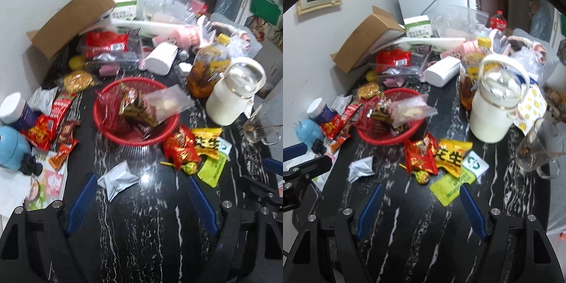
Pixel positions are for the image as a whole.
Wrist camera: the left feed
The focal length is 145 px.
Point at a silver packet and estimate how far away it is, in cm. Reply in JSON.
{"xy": [117, 182], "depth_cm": 24.6}
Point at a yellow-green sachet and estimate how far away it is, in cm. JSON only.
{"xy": [211, 170], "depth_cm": 29.0}
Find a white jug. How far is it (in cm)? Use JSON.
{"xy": [230, 100], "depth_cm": 27.0}
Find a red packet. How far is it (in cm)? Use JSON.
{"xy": [180, 149], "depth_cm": 28.0}
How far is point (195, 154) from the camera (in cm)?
28.6
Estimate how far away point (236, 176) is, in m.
0.292
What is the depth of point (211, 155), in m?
0.289
